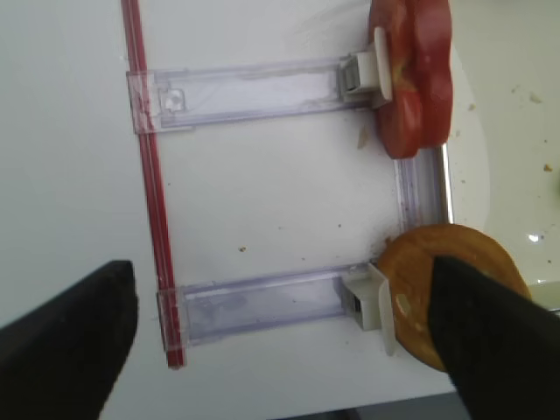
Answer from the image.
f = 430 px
Q1. How far does the camera sit from the point at column 137, row 80 (centimeters)? Use a full sentence.
A1. The range from the camera to the point at column 137, row 80 is 27.3 cm.

Q2. Range to the point at column 322, row 386 (centimeters)? Use a full sentence.
A2. The distance from the camera to the point at column 322, row 386 is 29.5 cm.

Q3. Which one is less deep in the scene, the point at column 88, row 306 or the point at column 168, row 124? Use a full sentence.
A3. In this photo, of the point at column 88, row 306 and the point at column 168, row 124, the one closer to the camera is the point at column 88, row 306.

Q4. The point at column 285, row 394 — depth (centimeters)? Use a full sentence.
A4. Relative to the camera, the point at column 285, row 394 sits at a depth of 29.3 cm.

Q5. please estimate depth for the point at column 368, row 206
[centimeters] Use a full sentence.
A5. Looking through the camera, the point at column 368, row 206 is about 28.9 cm away.

Q6. The point at column 496, row 31 is how far from the camera (centimeters)? Use a full sentence.
A6. The depth of the point at column 496, row 31 is 28.9 cm.

